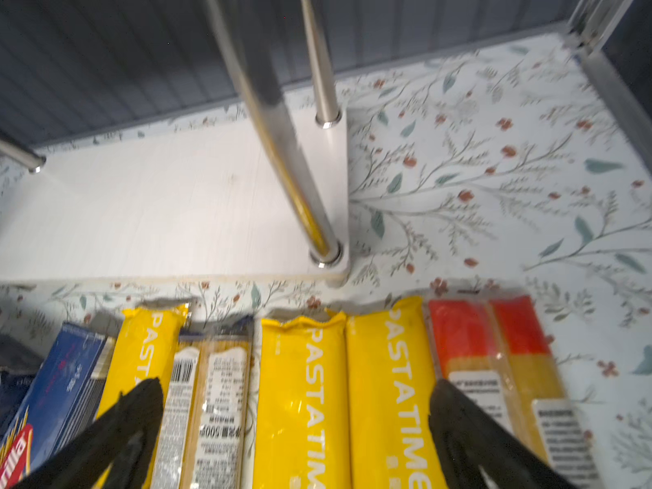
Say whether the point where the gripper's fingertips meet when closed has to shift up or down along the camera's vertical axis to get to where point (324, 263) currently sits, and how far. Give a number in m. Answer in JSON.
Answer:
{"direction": "up", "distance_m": 0.033}

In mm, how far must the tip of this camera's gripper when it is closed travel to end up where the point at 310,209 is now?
103

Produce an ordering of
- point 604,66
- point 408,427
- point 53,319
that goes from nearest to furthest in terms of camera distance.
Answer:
1. point 408,427
2. point 53,319
3. point 604,66

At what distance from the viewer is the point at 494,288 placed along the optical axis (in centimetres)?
28.2

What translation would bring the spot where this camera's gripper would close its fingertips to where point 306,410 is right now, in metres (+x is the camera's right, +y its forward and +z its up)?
(-0.006, 0.144, -0.085)

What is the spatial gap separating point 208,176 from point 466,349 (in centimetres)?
30.5

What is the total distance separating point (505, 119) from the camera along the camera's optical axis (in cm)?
35.6

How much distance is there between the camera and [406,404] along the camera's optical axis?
0.234 m

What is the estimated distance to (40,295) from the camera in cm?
35.9

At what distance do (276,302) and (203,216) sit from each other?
4.72 inches

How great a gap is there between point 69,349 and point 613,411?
0.500m

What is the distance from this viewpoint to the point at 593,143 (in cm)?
32.5

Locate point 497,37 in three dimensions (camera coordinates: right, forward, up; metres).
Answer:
(0.253, 0.435, 0.290)

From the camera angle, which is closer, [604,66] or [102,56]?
[604,66]

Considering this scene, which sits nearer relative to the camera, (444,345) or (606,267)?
(444,345)

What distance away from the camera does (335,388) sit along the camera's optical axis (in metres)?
0.244

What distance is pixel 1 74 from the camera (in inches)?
16.63

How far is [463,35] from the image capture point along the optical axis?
43.6 centimetres

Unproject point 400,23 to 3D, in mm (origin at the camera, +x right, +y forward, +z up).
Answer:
(108, 413, 306)

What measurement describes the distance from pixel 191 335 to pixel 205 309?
3.8cm

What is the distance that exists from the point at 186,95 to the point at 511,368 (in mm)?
592

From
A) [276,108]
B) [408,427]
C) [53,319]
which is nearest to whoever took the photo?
[276,108]

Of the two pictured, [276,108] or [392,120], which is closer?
[276,108]

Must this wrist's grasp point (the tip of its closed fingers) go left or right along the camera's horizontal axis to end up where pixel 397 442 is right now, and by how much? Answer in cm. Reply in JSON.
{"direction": "right", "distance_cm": 6.6}

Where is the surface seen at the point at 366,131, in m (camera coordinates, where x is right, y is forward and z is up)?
(0.053, 0.385, 0.148)

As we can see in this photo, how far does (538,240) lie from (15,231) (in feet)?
2.071

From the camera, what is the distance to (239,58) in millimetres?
89
